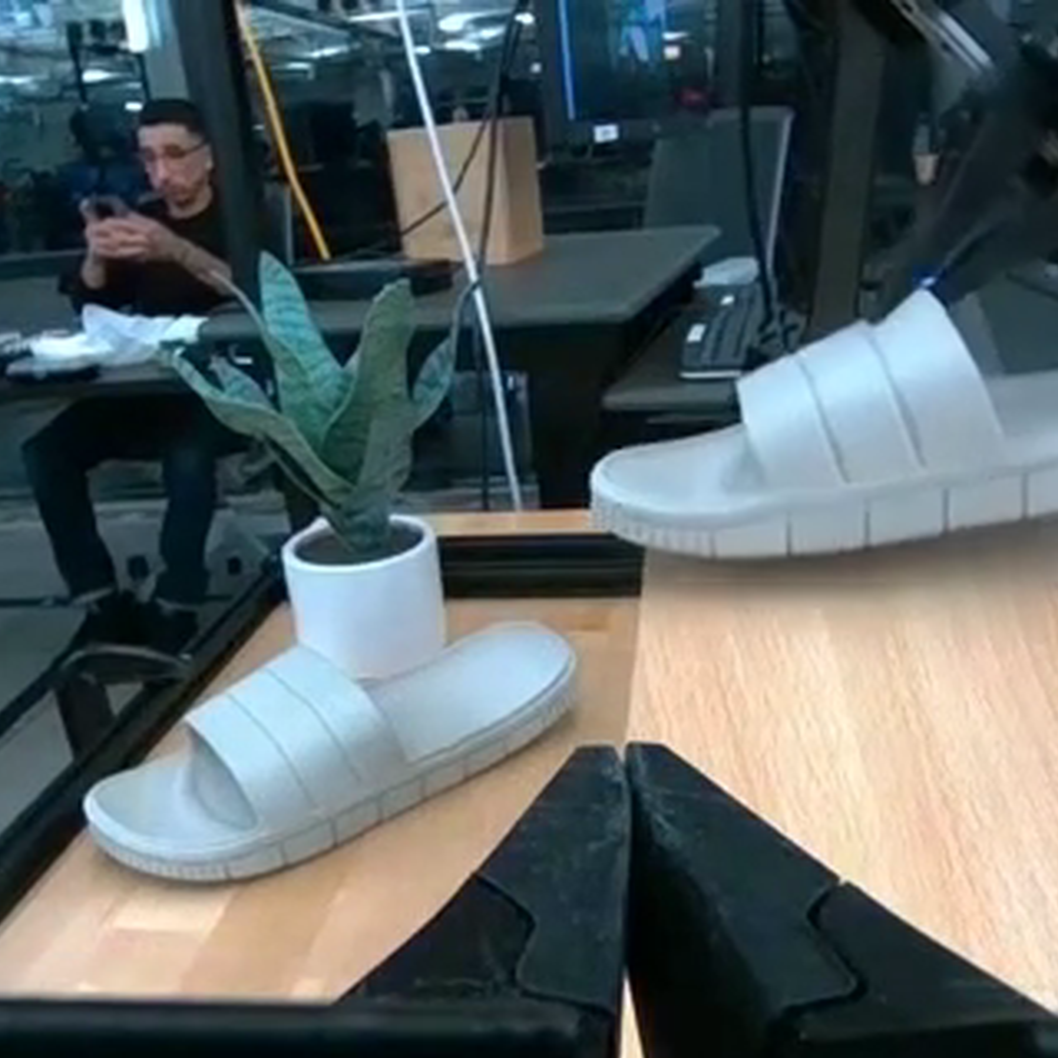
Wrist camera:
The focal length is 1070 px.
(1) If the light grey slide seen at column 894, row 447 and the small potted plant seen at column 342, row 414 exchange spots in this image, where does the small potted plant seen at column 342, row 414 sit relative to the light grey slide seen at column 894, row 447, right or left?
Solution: right
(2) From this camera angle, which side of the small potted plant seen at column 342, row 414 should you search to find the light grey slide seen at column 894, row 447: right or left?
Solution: right
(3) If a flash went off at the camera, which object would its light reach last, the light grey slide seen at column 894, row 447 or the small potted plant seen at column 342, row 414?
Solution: the small potted plant
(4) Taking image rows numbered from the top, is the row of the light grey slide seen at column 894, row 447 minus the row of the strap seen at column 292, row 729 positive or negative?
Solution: negative
